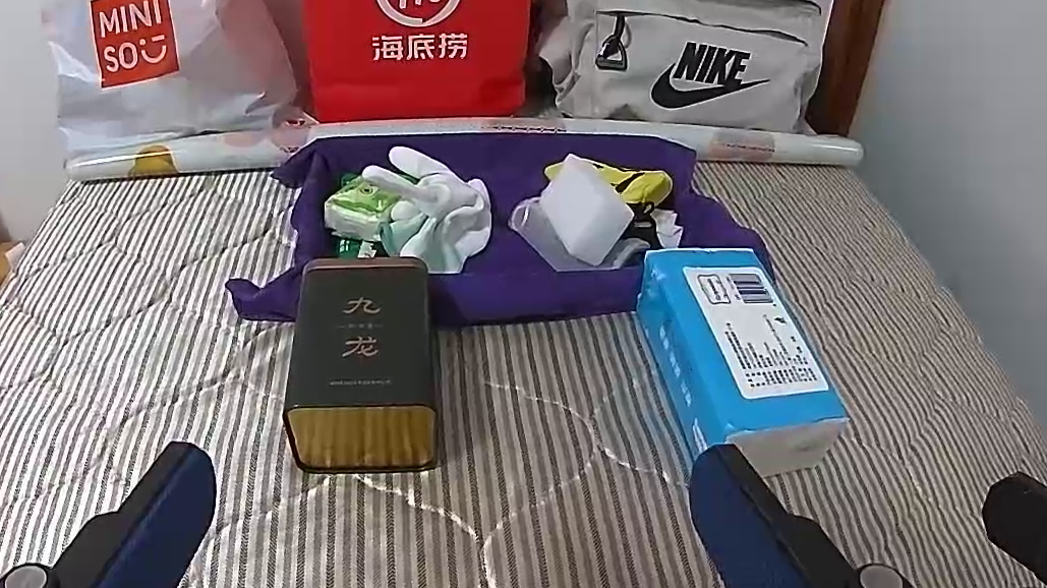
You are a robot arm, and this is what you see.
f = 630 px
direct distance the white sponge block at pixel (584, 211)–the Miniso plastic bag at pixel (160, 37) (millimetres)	406
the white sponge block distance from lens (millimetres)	452
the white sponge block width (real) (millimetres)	54
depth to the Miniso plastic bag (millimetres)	499
